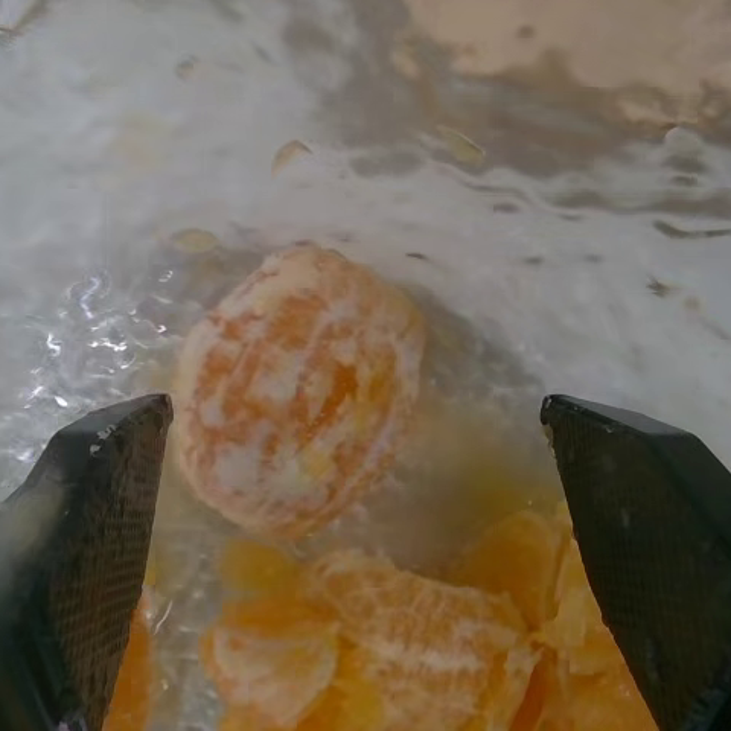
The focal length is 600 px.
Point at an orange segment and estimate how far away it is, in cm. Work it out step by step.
Location: (296, 387)
Edges: (216, 508), (373, 274)
Size in the image = sqrt((373 - 216)**2 + (508 - 274)**2) = 282 px
Actual size ~ 5.0 cm
Distance = focal length * actual size / size in the image = 600 * 5.0 / 282 = 10.6 cm
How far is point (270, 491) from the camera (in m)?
0.102
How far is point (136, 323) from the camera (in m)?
0.122
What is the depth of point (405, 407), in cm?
10.8
